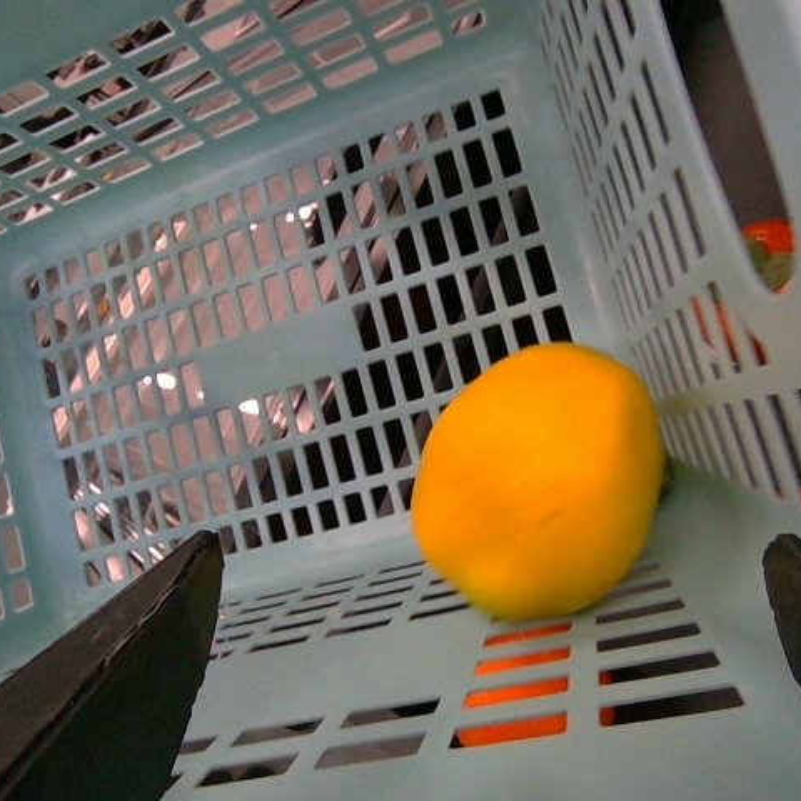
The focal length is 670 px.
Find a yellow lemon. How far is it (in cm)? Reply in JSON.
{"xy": [543, 476], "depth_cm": 17.9}
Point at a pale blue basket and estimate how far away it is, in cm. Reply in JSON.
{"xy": [302, 301], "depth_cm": 32.3}
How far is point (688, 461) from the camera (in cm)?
22.5
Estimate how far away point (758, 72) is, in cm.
10.6
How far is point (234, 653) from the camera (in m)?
0.239
